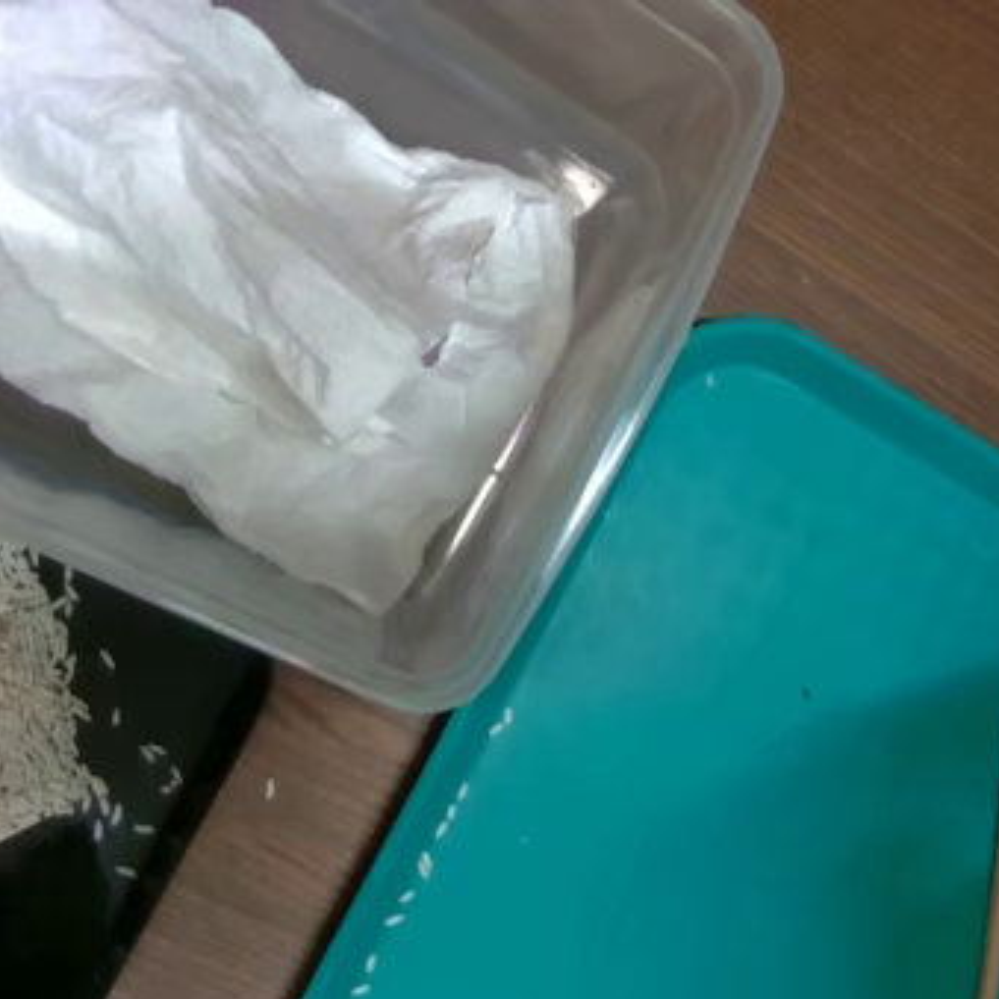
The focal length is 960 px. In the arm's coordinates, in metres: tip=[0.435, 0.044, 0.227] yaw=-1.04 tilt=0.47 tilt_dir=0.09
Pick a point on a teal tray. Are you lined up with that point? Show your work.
Teal tray: pixel (696, 820)
Going straight down, the gripper lands at: (438, 655)
Offset right in the image ≈ 0.100 m
Offset up in the image ≈ -0.077 m
Image right, in the arm's axes = (cos(yaw), sin(yaw)) = (cos(-1.04), sin(-1.04)) = (0.506, -0.862)
Image up, in the arm's axes = (-sin(yaw), cos(yaw)) = (0.862, 0.506)
Move = offset right · image right + offset up · image up = 0.100 · (0.506, -0.862) + (-0.077) · (0.862, 0.506) = (-0.016, -0.125) m
Target = tip + move = (0.435, 0.044) + (-0.016, -0.125) = (0.419, -0.081) m
Length of the move = √((-0.016)² + (-0.125)²) = 0.126 m
Lined up (within 0.02 m)? 0.126 ≥ 0.02, so no
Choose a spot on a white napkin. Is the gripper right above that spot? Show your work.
White napkin: pixel (257, 284)
Going straight down, the gripper lands at: (438, 655)
Offset right in the image ≈ -0.045 m
Offset up in the image ≈ 0.094 m
Image right, in the arm's axes = (cos(yaw), sin(yaw)) = (cos(-1.04), sin(-1.04)) = (0.506, -0.862)
Image up, in the arm's axes = (-sin(yaw), cos(yaw)) = (0.862, 0.506)
Move = offset right · image right + offset up · image up = -0.045 · (0.506, -0.862) + 0.094 · (0.862, 0.506) = (0.058, 0.086) m
Target = tip + move = (0.435, 0.044) + (0.058, 0.086) = (0.493, 0.130) m
Length of the move = √(0.058² + 0.086²) = 0.104 m
Lined up (within 0.02 m)? 0.104 ≥ 0.02, so no
